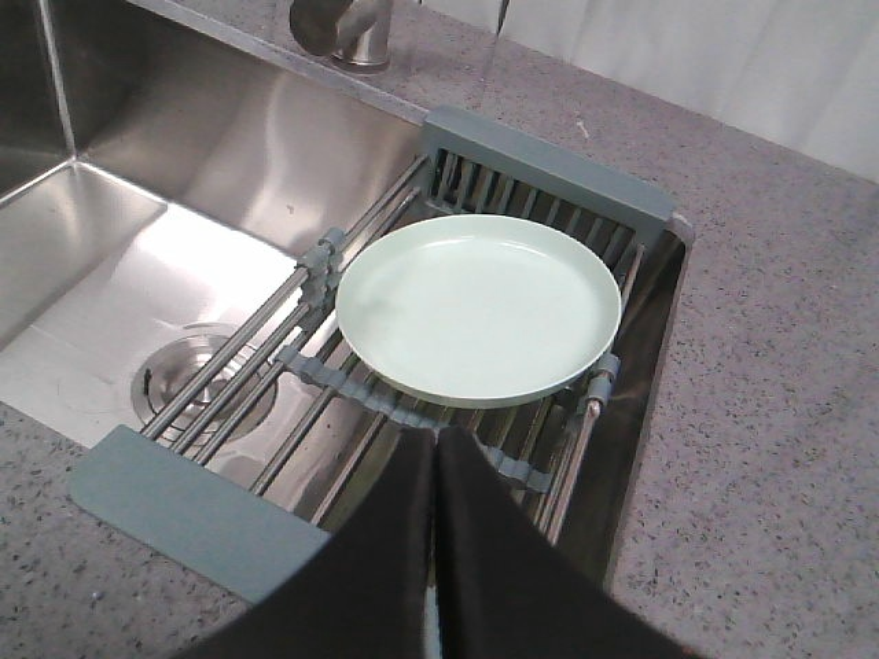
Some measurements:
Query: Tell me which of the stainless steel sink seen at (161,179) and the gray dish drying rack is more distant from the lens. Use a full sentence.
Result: Comparing how far the stainless steel sink seen at (161,179) and the gray dish drying rack are from the camera, the farther is the stainless steel sink.
